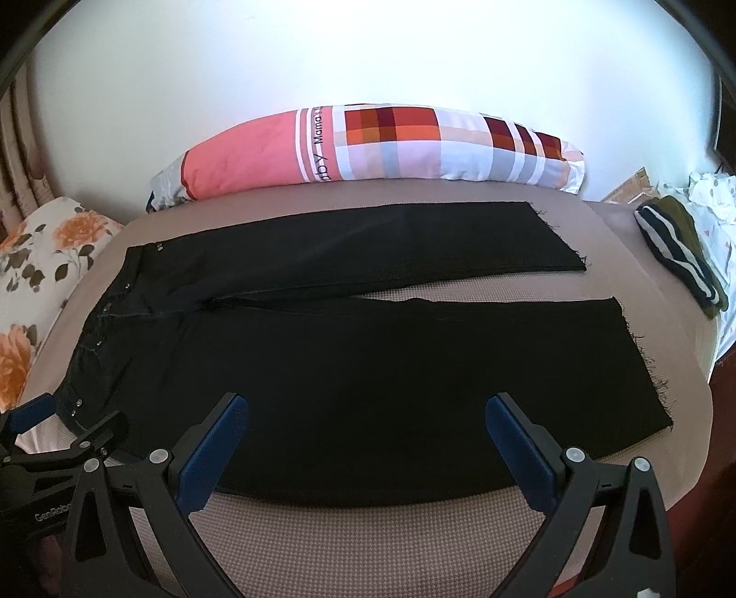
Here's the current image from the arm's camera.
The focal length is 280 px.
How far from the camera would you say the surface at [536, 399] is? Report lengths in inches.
Approximately 8.2 in
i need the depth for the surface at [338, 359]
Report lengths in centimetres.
Approximately 25.3 cm
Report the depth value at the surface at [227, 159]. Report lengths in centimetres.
Approximately 48.0 cm
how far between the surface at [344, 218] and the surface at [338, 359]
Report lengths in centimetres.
Approximately 24.3 cm
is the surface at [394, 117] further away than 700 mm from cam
No
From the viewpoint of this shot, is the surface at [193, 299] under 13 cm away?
No
